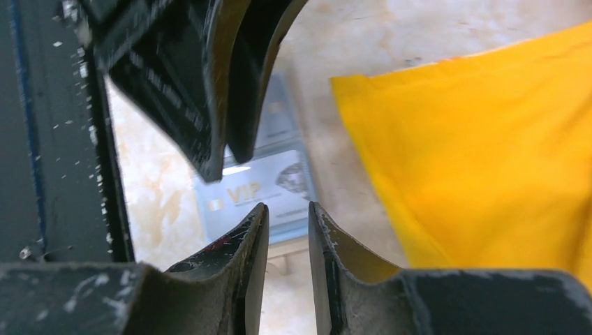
Between the surface at column 61, row 221 and the surface at column 564, row 121, the greater distance from the camera belongs to the surface at column 61, row 221.
The camera sees the surface at column 577, row 222 at a depth of 0.21m.
From where the picture was taken, the surface at column 200, row 184 is about 0.26m away.
A string stretched from the surface at column 197, row 207 to the surface at column 564, row 121 would measure 0.29m.
The depth of the surface at column 445, row 177 is 0.23m.
